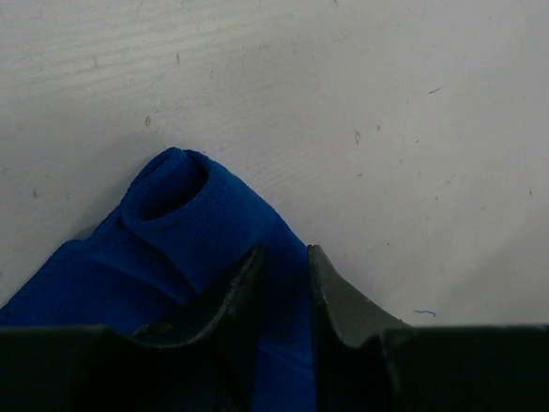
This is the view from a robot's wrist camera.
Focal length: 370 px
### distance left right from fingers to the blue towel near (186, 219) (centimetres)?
3.4 centimetres left, more or less.

